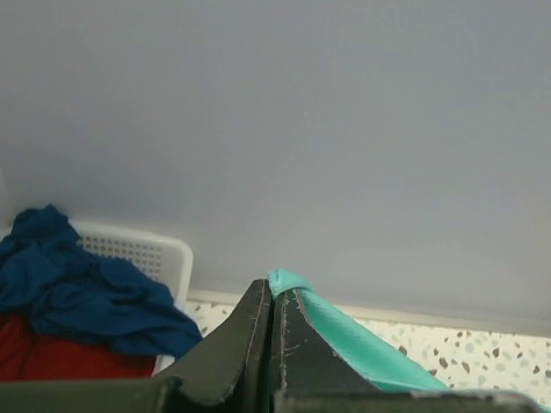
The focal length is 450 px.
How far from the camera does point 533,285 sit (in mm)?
756

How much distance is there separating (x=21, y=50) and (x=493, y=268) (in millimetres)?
723

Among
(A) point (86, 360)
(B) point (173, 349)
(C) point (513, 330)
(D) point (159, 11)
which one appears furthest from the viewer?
(C) point (513, 330)

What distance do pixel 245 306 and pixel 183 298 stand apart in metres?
0.530

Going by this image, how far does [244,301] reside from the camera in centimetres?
12.2

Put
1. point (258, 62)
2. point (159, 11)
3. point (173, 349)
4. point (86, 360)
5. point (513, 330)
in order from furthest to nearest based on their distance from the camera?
point (513, 330) → point (86, 360) → point (173, 349) → point (258, 62) → point (159, 11)

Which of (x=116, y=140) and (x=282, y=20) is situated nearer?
(x=282, y=20)

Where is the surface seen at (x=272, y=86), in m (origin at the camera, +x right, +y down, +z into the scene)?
(-0.004, -0.135, 0.513)

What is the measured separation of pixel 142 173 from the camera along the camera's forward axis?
1.997 feet

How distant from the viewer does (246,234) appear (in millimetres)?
684

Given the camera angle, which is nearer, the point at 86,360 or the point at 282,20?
the point at 282,20

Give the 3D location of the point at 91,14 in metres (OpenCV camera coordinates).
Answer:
(-0.185, -0.193, 0.465)

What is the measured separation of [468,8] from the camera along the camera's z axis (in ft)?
1.451

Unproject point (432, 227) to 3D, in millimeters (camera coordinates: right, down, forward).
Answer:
(234, 32, 662)

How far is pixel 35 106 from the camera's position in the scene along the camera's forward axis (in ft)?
1.778

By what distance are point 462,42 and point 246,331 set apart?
46.5 cm

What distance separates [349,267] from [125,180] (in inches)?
14.42

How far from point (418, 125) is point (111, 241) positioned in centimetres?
46.4

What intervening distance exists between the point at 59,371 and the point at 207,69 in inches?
16.49

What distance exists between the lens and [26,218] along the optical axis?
651mm

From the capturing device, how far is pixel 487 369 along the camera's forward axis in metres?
0.740

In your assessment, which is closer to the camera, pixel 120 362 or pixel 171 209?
pixel 120 362

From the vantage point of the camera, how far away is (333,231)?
0.674 meters
